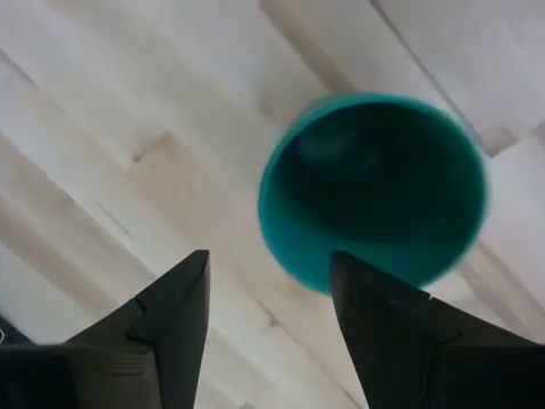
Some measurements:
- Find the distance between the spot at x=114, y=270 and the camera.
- The depth is 27.2 cm.
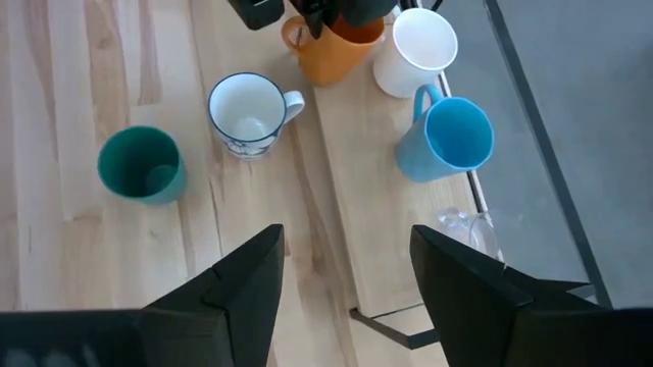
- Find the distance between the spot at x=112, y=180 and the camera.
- The depth is 34.5 cm.
